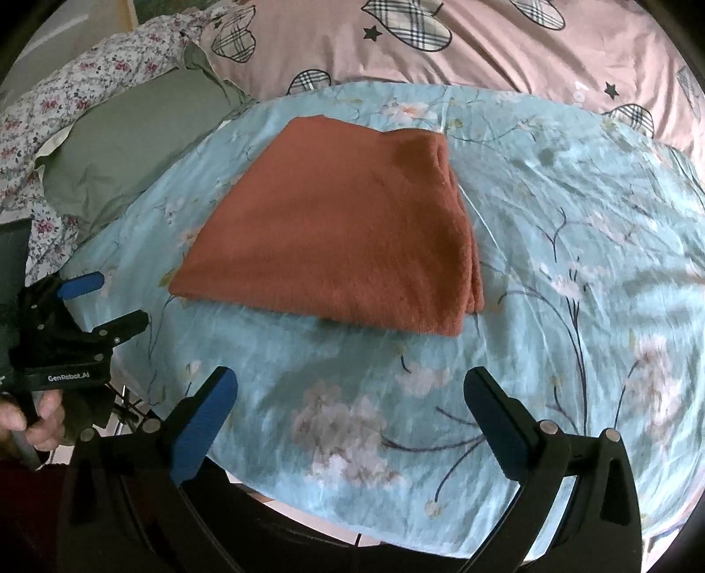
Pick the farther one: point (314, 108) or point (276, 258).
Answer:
point (314, 108)
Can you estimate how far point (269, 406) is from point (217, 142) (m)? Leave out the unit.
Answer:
0.597
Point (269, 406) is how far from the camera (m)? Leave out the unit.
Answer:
0.147
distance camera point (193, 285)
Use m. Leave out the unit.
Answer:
0.197
